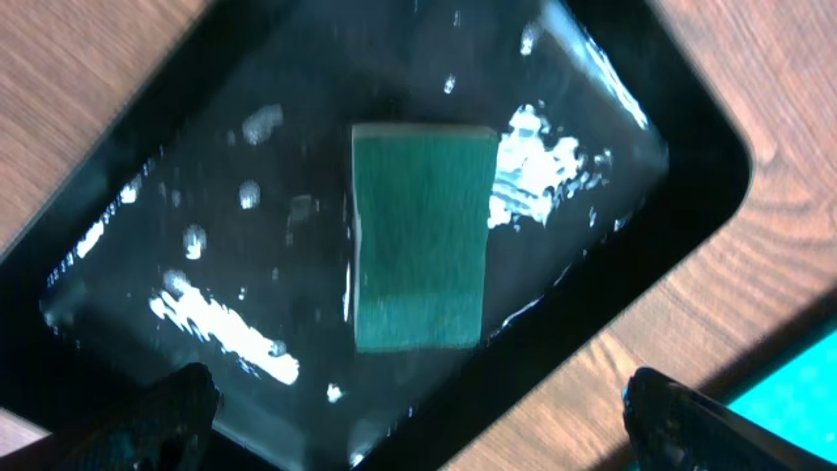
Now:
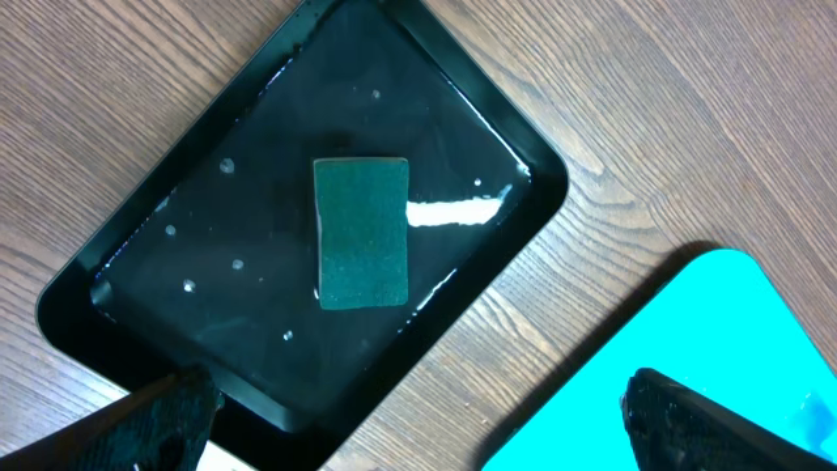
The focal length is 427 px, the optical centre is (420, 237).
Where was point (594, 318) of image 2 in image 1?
[722, 357]
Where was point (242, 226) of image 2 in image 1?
[248, 220]
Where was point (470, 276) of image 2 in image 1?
[566, 306]
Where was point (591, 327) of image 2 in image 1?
[716, 370]
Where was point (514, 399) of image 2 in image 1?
[600, 451]
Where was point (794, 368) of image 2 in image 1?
out of view
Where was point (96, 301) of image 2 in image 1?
[50, 317]
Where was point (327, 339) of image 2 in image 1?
[363, 371]
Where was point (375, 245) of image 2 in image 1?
[440, 261]
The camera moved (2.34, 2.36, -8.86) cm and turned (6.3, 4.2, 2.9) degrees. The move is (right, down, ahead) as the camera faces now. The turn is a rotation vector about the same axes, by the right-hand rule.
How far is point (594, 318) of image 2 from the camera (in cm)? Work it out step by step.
Match in image 1: (722, 357)
Lens distortion: small
With the camera's turn undone = (722, 357) rotated by (-6.3, -4.2, -2.9) degrees = (693, 387)
Parallax in x = 693 − 594 = 99 px
Pixels from centre = 693 − 420 = 273 px
Depth = (focal length × move right − pixels from centre × move ahead) ÷ parallax = (427 × 2.34 − 273 × (-8.86)) ÷ 99 = (999.18 − (-2418.78)) ÷ 99 = 3417.96 ÷ 99 = 34.5 cm
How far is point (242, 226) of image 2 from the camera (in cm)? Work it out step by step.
Match in image 1: (248, 220)
Lens distortion: small
With the camera's turn undone = (248, 220) rotated by (-6.3, -4.2, -2.9) degrees = (210, 277)
Parallax in y = 277 − 226 = 51 px
Pixels from centre = 277 − 237 = 40 px
Depth = (focal length × move down − pixels from centre × move ahead) ÷ parallax = (427 × 2.36 − 40 × (-8.86)) ÷ 51 = (1007.72 − (-354.4)) ÷ 51 = 1362.12 ÷ 51 = 26.7 cm
